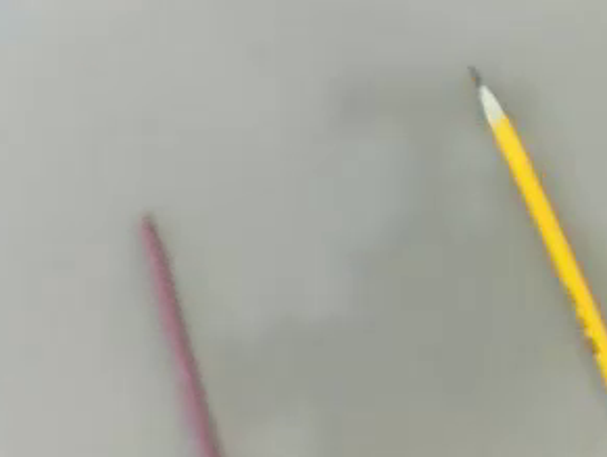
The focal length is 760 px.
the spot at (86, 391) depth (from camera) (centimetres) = 33
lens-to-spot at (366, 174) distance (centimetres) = 31
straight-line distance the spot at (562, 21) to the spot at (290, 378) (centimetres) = 19
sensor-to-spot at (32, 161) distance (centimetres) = 33
